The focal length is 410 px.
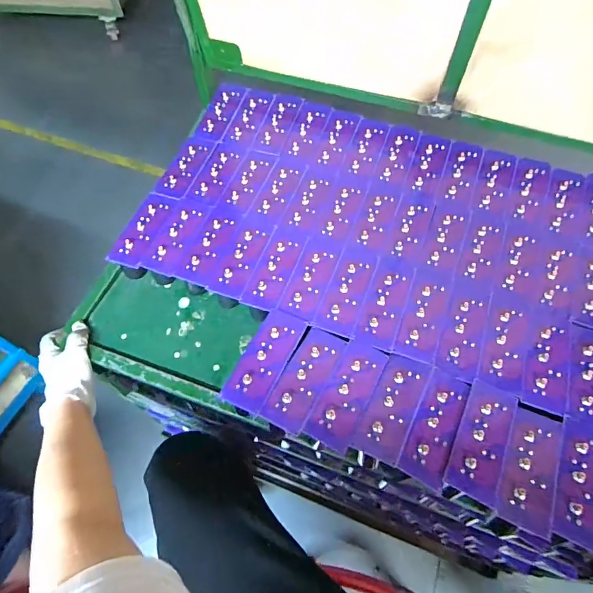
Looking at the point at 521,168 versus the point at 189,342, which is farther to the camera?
the point at 521,168

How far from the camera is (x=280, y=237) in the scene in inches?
24.32

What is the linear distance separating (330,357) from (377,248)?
7.46 inches

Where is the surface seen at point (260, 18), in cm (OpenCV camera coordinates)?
(-5.6, -43.1, 63.4)

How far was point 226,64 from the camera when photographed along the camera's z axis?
71.5cm

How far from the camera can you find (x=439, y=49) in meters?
0.566

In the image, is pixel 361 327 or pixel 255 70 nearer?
pixel 361 327

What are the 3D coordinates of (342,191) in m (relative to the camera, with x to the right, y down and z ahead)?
(0.075, -0.169, 0.661)

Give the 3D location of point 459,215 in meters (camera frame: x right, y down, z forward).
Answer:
(0.254, -0.126, 0.638)

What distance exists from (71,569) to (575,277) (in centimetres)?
68.7

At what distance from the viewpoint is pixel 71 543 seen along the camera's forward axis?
0.347 metres

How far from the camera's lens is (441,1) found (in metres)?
0.515

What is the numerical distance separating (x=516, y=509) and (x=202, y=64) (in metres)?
0.825

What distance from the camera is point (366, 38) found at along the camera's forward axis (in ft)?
2.018

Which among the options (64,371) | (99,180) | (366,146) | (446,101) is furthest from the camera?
(99,180)

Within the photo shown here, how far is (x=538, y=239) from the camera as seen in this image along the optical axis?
2.035 feet

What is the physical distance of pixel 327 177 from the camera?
2.221 feet

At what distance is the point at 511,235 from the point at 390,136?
0.853 ft

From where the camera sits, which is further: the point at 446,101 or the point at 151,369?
the point at 446,101

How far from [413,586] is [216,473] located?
0.776m

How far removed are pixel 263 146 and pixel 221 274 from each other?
0.266 metres

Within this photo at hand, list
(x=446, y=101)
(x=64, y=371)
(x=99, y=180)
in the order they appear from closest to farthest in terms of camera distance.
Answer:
1. (x=64, y=371)
2. (x=446, y=101)
3. (x=99, y=180)

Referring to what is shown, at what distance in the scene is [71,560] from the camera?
334 millimetres
